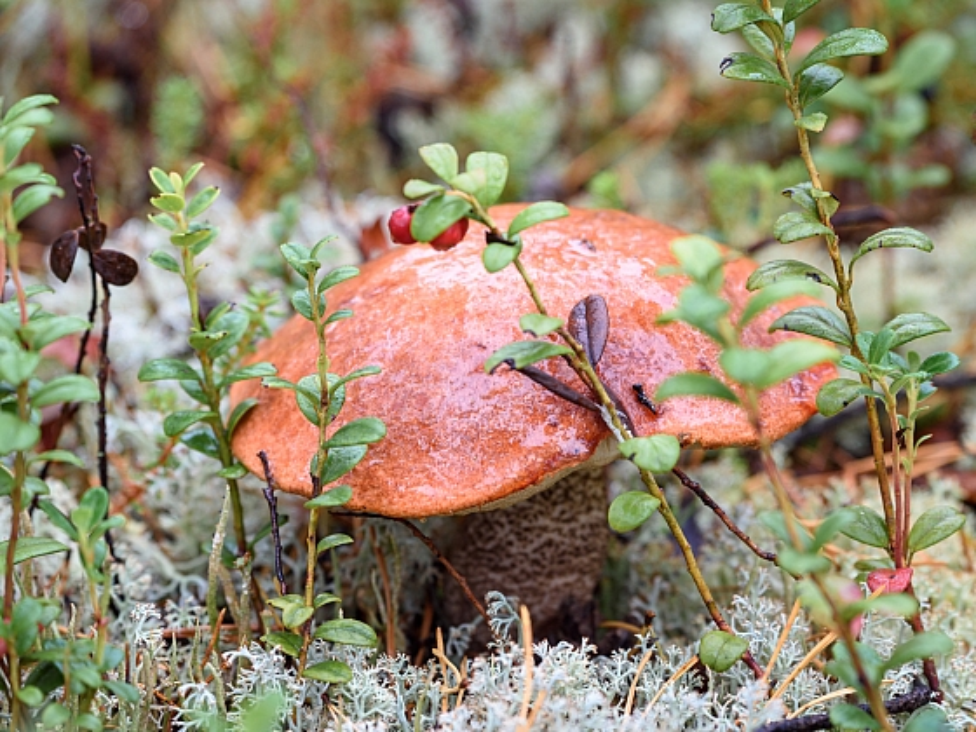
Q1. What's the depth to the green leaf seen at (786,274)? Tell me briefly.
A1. The estimated depth of the green leaf seen at (786,274) from the camera is 29.4 cm.

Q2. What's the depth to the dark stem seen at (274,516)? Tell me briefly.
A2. The estimated depth of the dark stem seen at (274,516) from the camera is 30.1 cm.

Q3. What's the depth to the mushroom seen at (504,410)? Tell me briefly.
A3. The estimated depth of the mushroom seen at (504,410) from the camera is 28.8 cm.

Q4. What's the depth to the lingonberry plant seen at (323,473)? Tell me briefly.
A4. The estimated depth of the lingonberry plant seen at (323,473) from the camera is 28.7 cm.

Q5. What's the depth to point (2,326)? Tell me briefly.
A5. The estimated depth of point (2,326) from the camera is 26.2 cm.

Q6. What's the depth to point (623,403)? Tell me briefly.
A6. The estimated depth of point (623,403) from the camera is 28.8 cm.

